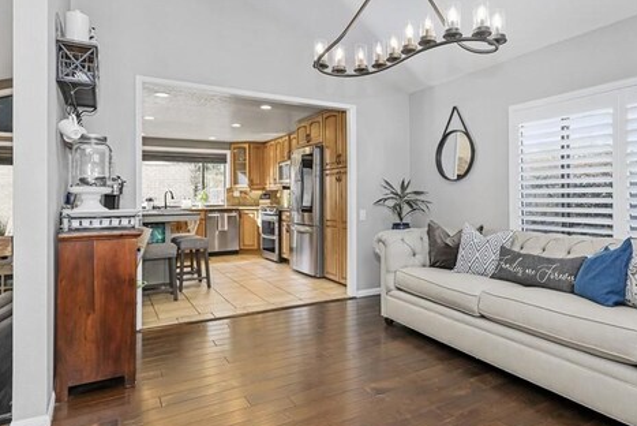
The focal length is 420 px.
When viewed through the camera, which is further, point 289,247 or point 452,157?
point 289,247

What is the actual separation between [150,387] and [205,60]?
286 centimetres

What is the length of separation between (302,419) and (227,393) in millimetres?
574

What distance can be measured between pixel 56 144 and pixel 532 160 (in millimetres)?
3565

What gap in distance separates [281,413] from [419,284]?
1.52 metres

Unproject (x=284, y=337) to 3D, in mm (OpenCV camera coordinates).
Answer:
(-263, 1016, 3570)

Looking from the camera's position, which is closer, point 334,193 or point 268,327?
point 268,327

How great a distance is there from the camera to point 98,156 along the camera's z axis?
297 centimetres

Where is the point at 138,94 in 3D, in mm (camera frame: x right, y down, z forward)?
(-1555, -1038, 3826)

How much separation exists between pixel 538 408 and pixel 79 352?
103 inches

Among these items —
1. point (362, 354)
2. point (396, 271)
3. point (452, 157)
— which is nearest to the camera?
point (362, 354)

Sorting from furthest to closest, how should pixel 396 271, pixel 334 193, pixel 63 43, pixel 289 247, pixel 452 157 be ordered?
1. pixel 289 247
2. pixel 334 193
3. pixel 452 157
4. pixel 396 271
5. pixel 63 43

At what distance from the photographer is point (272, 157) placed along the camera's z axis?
9043 mm

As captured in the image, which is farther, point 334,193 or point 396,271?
point 334,193

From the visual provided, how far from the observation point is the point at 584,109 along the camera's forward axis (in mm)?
3129

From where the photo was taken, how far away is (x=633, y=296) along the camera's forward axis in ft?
7.29

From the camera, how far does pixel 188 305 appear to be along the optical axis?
476 cm

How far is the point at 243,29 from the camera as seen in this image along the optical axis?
4.28 m

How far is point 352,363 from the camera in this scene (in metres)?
2.99

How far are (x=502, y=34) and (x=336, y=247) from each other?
12.4 ft

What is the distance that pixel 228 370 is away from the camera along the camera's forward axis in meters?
2.97

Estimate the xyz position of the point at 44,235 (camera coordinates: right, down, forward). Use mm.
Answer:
(-1344, 105, 2257)

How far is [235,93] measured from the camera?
426 centimetres
